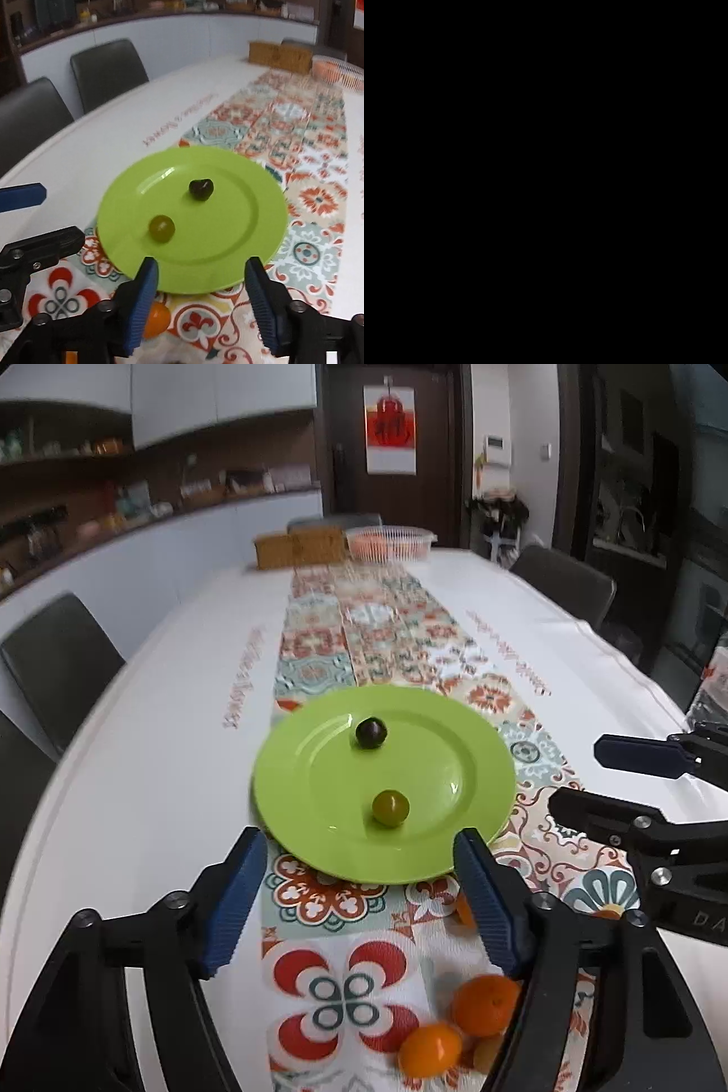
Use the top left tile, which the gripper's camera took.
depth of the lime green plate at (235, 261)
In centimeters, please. 20.3
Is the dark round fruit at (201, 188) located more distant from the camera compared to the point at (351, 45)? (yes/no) no
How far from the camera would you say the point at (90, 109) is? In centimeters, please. 94.5
